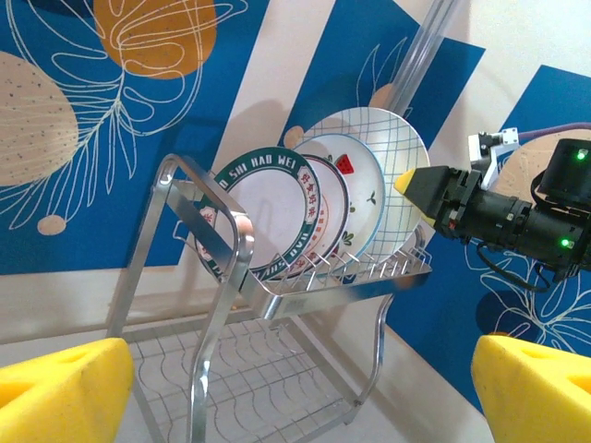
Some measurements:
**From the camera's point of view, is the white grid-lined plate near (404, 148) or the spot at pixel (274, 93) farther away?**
Ranking the spot at pixel (274, 93) and the white grid-lined plate near (404, 148) by depth, the farther comes out as the spot at pixel (274, 93).

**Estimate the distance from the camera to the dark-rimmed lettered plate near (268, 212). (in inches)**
Along the camera's viewing axis, the dark-rimmed lettered plate near (268, 212) is 17.5 inches out.

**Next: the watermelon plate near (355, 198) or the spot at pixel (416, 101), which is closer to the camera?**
Of the watermelon plate near (355, 198) and the spot at pixel (416, 101), nearest the camera position is the watermelon plate near (355, 198).

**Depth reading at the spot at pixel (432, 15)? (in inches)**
The picture puts the spot at pixel (432, 15) at a depth of 30.1 inches.

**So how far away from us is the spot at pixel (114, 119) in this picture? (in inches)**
In this image, the depth of the spot at pixel (114, 119) is roughly 19.9 inches.

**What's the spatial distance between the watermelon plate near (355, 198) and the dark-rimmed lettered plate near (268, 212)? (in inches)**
From the watermelon plate near (355, 198) to the dark-rimmed lettered plate near (268, 212) it is 4.7 inches.

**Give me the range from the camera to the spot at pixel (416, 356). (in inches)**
The spot at pixel (416, 356) has a depth from the camera of 31.6 inches.

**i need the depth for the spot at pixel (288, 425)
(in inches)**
The distance between the lens and the spot at pixel (288, 425) is 24.0 inches.

